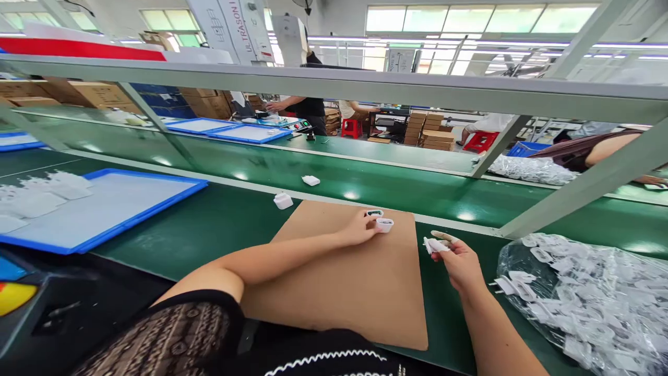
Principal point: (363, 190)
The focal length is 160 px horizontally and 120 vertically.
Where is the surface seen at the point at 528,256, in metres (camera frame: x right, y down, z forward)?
(0.443, 0.235, 0.438)

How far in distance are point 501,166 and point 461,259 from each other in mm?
800

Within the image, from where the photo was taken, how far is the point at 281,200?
1.676 ft

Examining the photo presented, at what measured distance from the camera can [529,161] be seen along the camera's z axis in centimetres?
85.6

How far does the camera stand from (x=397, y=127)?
9.980ft

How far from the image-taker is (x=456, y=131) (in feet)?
10.523

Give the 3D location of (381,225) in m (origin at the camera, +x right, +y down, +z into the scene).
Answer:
(0.047, 0.123, 0.436)

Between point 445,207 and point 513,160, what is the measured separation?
18.55 inches

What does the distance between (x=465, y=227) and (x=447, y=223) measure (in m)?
0.054

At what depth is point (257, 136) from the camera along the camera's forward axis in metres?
1.104

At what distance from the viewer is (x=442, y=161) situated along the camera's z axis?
984 millimetres

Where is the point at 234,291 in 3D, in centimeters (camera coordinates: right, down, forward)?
(-19.1, 19.5, 23.8)

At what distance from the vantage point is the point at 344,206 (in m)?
0.565

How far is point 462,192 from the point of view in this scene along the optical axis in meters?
0.845

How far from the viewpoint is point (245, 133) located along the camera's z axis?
1129mm

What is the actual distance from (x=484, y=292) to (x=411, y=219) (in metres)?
0.268
